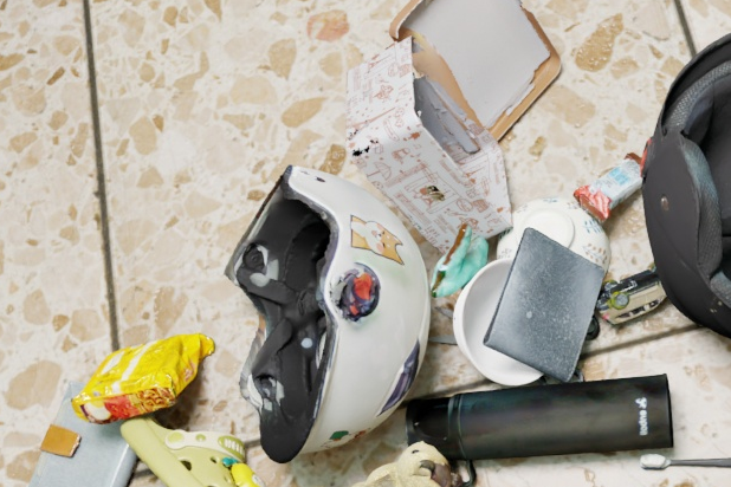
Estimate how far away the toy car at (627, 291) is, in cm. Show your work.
Endpoints: (597, 311), (662, 285)
Real size ≈ 6.7 cm
Size in pixels = √((662 − 597)² + (311 − 285)²) = 70 px
Focal length ≈ 1090 px
Distance from the camera = focal length × real size ÷ size in pixels = 1090 × 6.7 ÷ 70 = 104.3 cm
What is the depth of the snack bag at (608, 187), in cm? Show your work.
Endpoints: (585, 210), (642, 158)
Real size ≈ 7.6 cm
Size in pixels = √((642 − 585)² + (210 − 158)²) = 77 px
Distance from the camera = focal length × real size ÷ size in pixels = 1090 × 7.6 ÷ 77 = 107.6 cm
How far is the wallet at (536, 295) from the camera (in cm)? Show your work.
Endpoints: (570, 249), (525, 365)
Real size ≈ 11.5 cm
Size in pixels = √((570 − 525)² + (365 − 249)²) = 124 px
Distance from the camera = focal length × real size ÷ size in pixels = 1090 × 11.5 ÷ 124 = 101.1 cm
